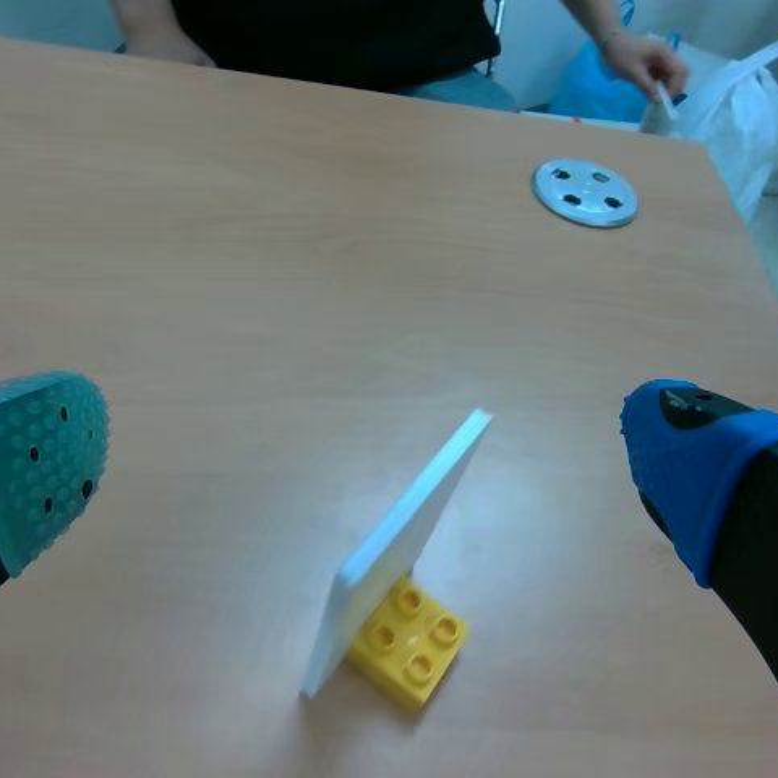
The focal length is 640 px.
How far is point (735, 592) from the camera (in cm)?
9.0
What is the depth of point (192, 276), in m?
0.347
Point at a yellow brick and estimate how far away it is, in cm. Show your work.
Location: (404, 649)
Endpoints: (377, 685), (439, 603)
Apparent size = √((439 − 377)² + (685 − 603)²) = 103 px
Real size ≈ 3.6 cm
Depth = focal length × real size ÷ apparent size = 640 × 3.6 ÷ 103 = 22.4 cm
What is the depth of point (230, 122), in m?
0.442
